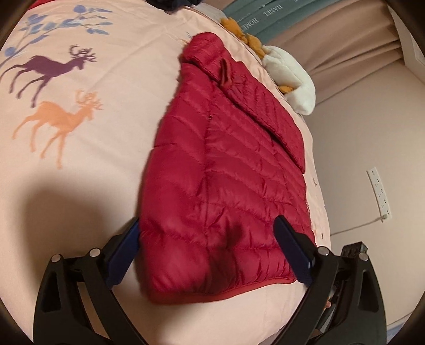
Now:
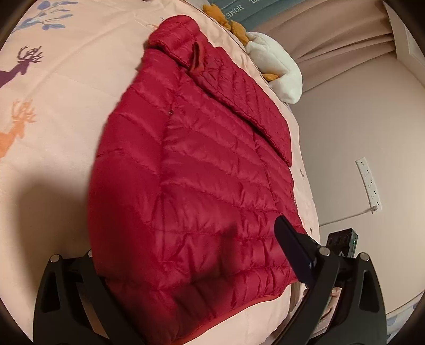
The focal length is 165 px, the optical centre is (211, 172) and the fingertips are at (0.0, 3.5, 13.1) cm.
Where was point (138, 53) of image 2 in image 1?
[175, 66]
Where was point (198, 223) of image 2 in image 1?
[234, 201]
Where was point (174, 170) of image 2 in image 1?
[215, 161]
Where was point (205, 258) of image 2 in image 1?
[239, 228]
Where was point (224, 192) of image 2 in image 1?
[251, 183]
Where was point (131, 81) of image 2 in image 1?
[175, 90]
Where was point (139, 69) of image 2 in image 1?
[179, 80]
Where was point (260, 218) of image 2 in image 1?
[279, 207]
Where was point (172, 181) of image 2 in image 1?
[213, 169]
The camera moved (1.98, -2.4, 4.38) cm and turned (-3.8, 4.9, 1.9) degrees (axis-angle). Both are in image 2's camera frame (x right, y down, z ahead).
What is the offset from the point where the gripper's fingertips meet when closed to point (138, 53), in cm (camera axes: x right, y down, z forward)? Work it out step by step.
Same point in image 1: (175, 66)
Lens distortion: too large to triangulate
Depth ≈ 18.0 cm
Right of the camera ≈ -10.9 cm
Down from the camera ≈ -17.9 cm
From the fingertips = (right, down, depth) − fingertips = (-10.9, -17.9, 18.0) − (0.0, 3.5, 13.1) = (-10.9, -21.4, 4.9) cm
Between the fingers? no
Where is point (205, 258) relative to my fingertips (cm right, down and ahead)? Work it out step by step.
Same point in image 1: (239, 228)
Lens distortion: too large to triangulate
Depth ≈ 10.4 cm
Right of the camera ≈ -0.4 cm
Down from the camera ≈ 6.0 cm
From the fingertips = (right, down, depth) − fingertips = (-0.4, 6.0, 10.4) − (0.0, 3.5, 13.1) = (-0.4, 2.5, -2.7) cm
Between the fingers? maybe
